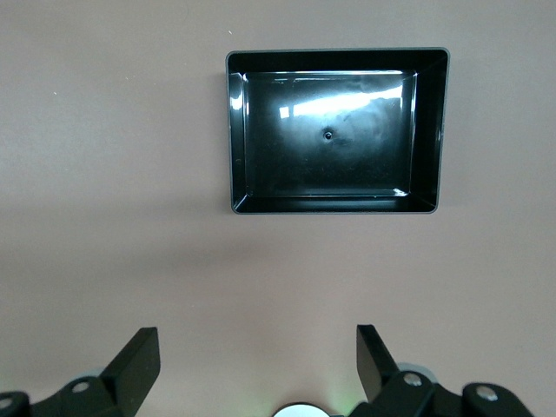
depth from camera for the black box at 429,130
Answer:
54cm
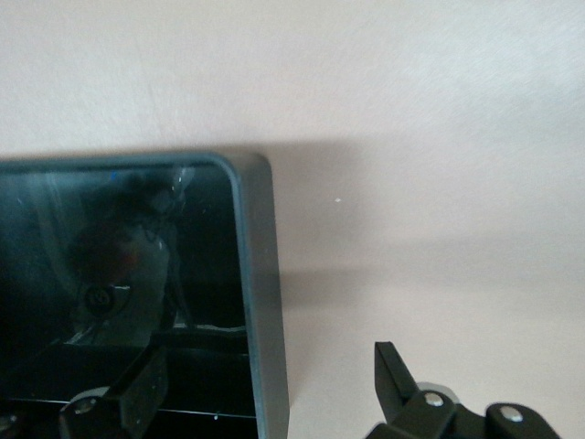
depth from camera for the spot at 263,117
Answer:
23cm
